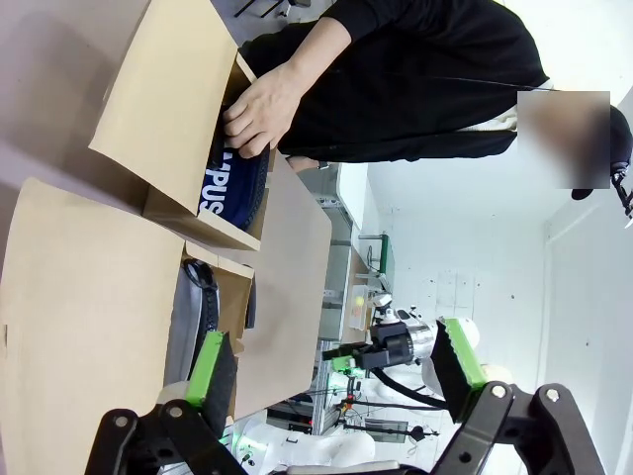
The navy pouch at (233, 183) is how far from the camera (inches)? About 20.0in.
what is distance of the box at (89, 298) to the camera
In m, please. Estimated at 0.253m.
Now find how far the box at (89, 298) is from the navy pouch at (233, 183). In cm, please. They're about 29.5cm apart.
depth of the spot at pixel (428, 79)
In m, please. It's 0.672m away.
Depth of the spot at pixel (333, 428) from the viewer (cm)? Depth: 229.5cm.
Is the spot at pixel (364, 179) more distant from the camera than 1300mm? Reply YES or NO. YES
